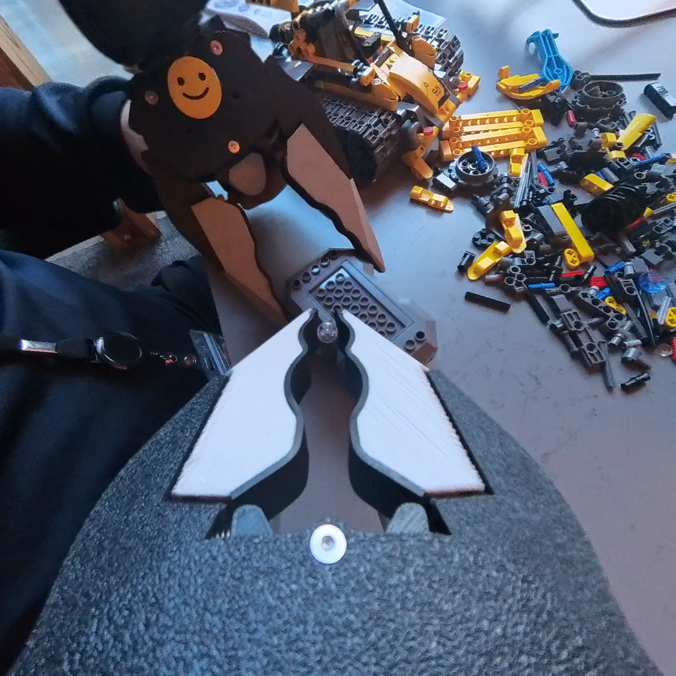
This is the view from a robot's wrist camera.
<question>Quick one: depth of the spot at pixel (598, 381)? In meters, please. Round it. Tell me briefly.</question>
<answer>Depth: 0.20 metres.</answer>
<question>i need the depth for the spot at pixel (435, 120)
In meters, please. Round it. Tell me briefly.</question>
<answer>Somewhere near 0.27 metres.</answer>
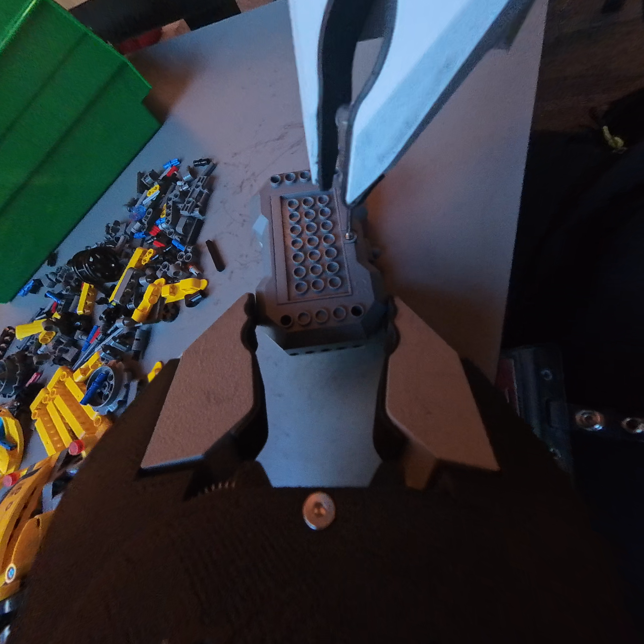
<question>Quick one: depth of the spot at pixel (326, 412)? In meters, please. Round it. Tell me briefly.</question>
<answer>Depth: 0.15 metres.</answer>
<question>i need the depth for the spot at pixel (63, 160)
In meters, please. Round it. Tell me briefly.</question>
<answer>Somewhere near 0.25 metres.</answer>
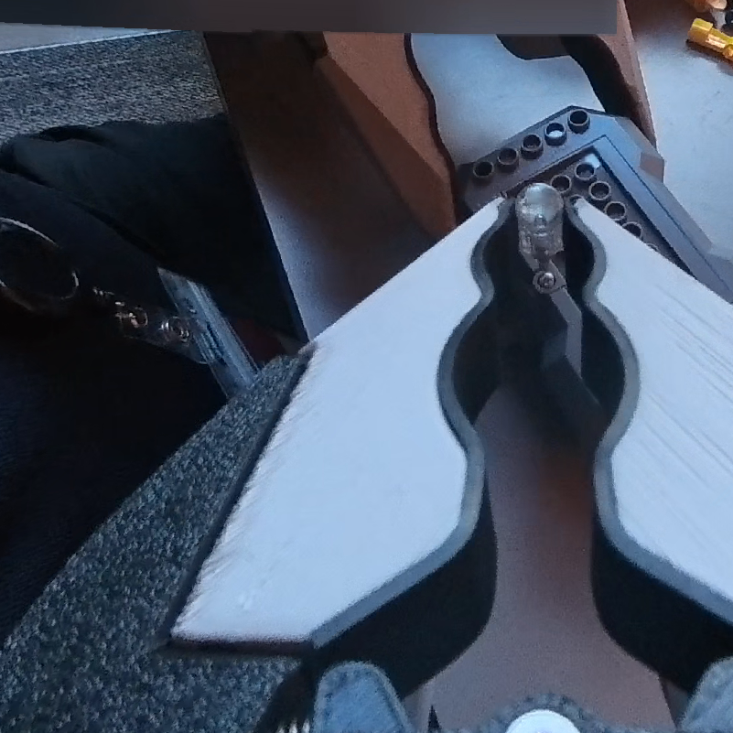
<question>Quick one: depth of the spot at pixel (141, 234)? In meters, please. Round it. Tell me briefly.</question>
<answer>Depth: 0.33 metres.</answer>
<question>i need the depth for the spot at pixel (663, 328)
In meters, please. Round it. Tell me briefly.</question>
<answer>Somewhere near 0.09 metres.</answer>
